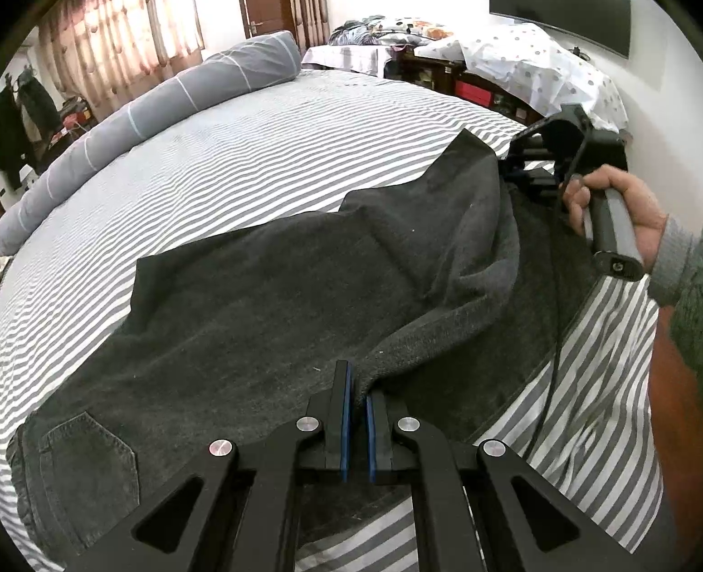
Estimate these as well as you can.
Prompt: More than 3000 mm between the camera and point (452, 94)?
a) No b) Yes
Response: a

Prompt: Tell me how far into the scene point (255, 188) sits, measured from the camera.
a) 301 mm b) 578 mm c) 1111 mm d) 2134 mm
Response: a

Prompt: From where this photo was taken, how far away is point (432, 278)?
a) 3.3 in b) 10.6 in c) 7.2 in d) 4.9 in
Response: c

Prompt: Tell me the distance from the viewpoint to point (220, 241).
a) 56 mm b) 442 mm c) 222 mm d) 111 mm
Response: c

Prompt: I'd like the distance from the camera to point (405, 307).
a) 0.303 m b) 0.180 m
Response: b

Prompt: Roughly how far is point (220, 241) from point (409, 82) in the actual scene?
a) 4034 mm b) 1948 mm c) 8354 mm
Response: b

